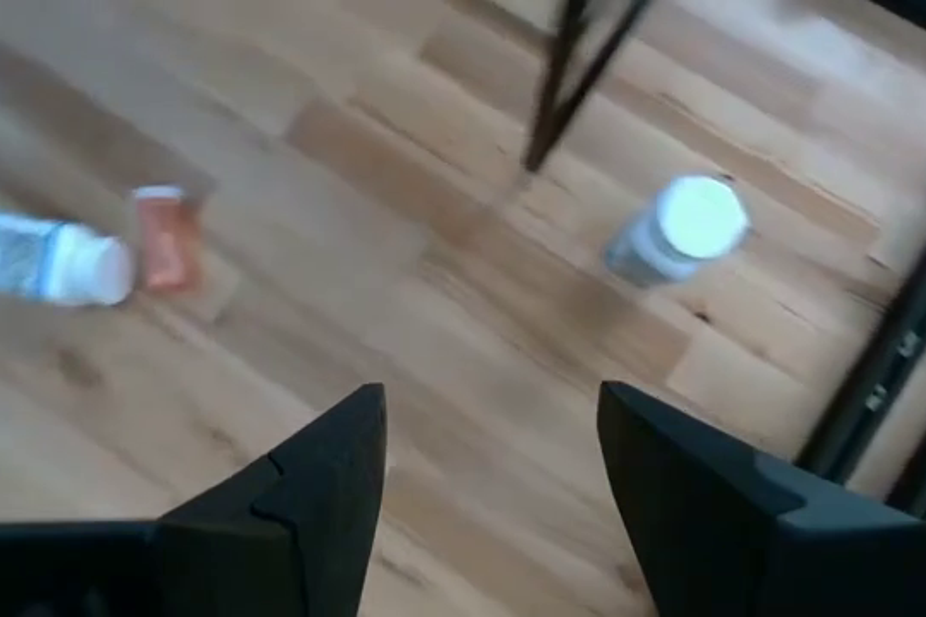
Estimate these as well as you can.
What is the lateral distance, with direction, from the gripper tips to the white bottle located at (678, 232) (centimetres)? 9.7 cm to the right
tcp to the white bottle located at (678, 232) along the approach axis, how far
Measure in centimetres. around 16.3 cm
